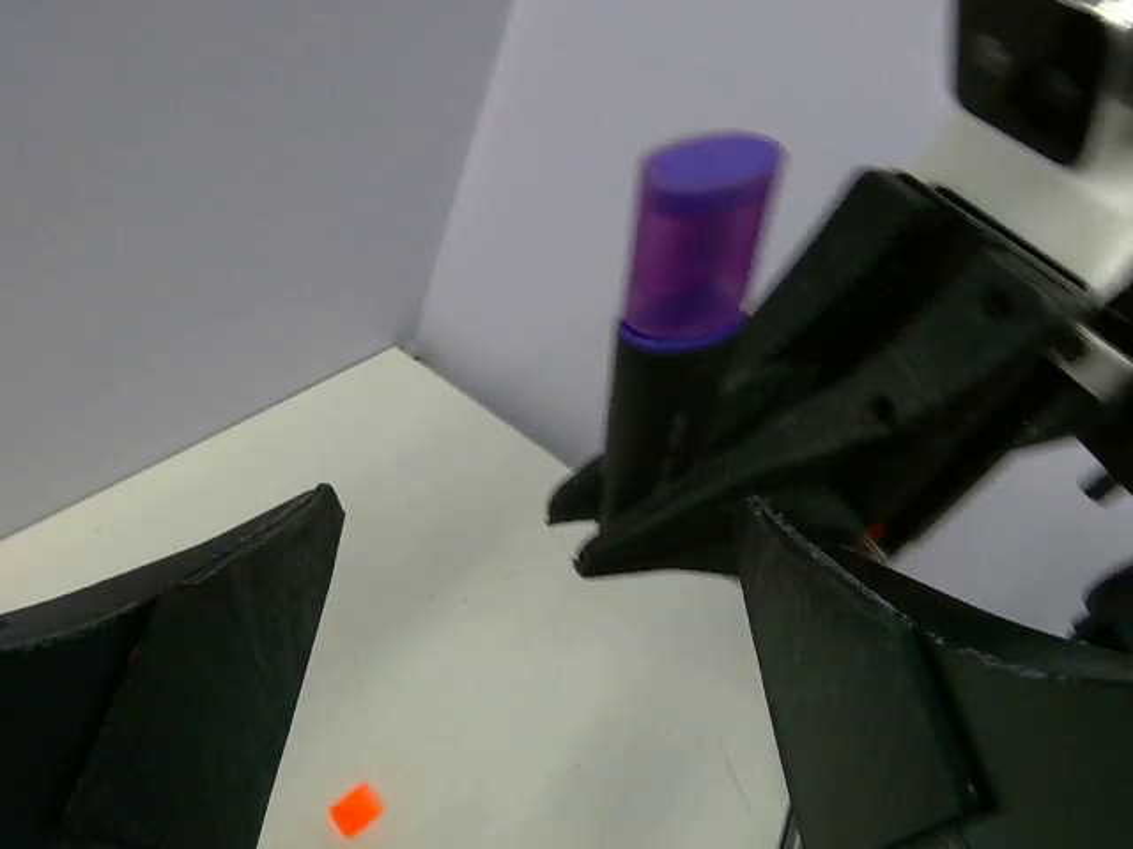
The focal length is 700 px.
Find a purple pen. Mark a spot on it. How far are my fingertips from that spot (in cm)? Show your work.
Where the fingertips would meet: at (536, 511), depth ≈ 14.9 cm
Purple pen: at (705, 190), depth ≈ 10.7 cm
Forward = object depth − fingertip depth = 10.7 − 14.9 = -4.2 cm
Right of the fingertips ≈ 2.8 cm
Down from the fingertips ≈ -5.5 cm
Straight-line distance = √(forward² + right² + down²) = √((-4.2)² + 2.8² + (-5.5)²) = 7.5 cm
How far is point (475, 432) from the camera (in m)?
0.909
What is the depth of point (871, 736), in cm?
8.4
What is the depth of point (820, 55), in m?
0.643
